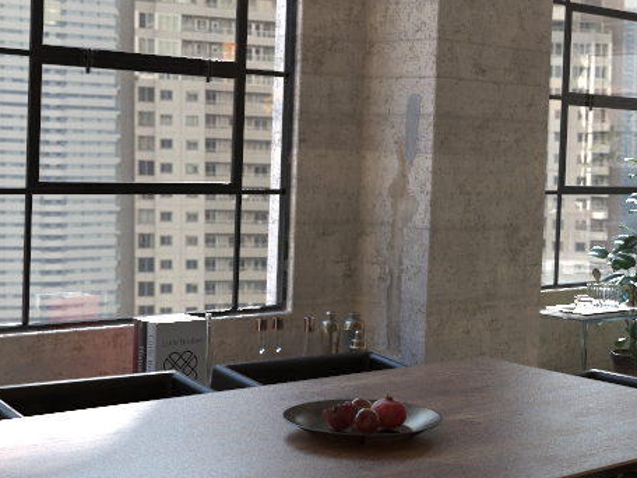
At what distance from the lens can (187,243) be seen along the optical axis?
634 centimetres

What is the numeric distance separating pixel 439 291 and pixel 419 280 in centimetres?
12

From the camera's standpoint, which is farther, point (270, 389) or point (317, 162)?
point (317, 162)

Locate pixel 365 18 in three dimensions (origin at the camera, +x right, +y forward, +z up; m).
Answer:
(0.26, 6.84, 1.22)

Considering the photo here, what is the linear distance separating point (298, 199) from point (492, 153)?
110 centimetres

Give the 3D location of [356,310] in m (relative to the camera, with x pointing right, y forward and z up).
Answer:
(0.22, 6.97, -0.40)

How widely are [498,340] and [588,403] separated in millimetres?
3063

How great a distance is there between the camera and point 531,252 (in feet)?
23.0

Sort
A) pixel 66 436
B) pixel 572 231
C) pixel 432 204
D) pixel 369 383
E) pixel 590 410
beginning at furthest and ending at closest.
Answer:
pixel 572 231, pixel 432 204, pixel 369 383, pixel 590 410, pixel 66 436

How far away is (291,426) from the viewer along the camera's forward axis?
3.45 meters

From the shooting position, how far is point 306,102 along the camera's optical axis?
6640 millimetres

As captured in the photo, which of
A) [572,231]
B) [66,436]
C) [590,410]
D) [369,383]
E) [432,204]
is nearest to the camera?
[66,436]

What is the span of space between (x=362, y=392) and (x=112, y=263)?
245 centimetres

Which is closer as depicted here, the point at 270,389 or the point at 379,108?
the point at 270,389

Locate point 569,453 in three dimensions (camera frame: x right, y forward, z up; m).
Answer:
(0.65, 3.20, -0.56)

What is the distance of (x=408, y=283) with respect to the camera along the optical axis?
21.8ft

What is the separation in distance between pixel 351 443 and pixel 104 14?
3.30 metres

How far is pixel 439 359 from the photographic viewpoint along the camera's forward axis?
6617 millimetres

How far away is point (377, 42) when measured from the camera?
6.78 metres

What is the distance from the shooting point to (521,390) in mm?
4014

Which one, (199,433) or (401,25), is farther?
(401,25)

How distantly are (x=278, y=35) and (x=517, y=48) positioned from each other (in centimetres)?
134

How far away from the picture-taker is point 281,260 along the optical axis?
22.0ft
